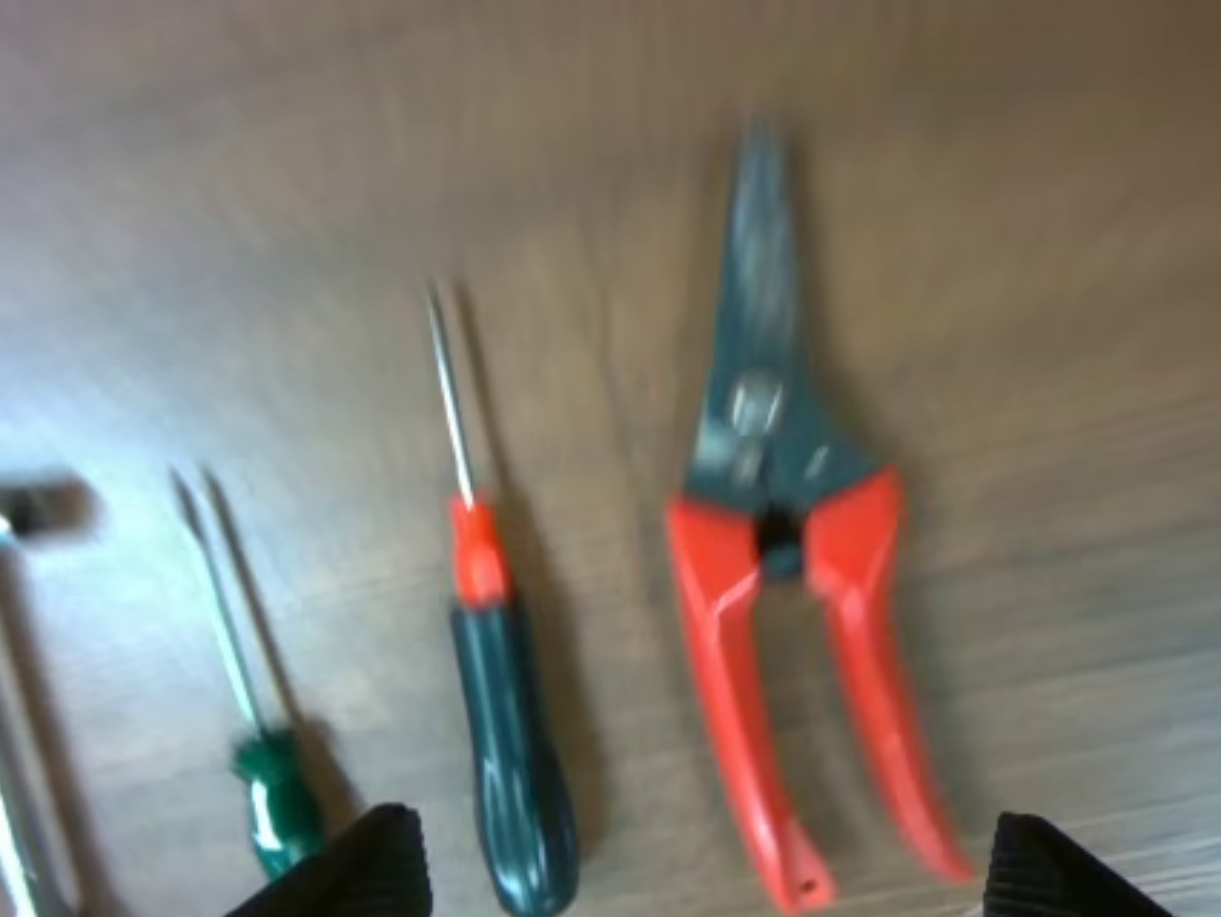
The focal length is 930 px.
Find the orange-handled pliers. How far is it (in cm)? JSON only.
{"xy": [786, 505], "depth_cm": 20.3}
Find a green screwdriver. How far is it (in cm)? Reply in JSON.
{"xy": [265, 760], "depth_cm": 22.0}
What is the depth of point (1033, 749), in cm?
21.6
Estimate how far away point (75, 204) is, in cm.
22.2
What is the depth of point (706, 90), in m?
0.209
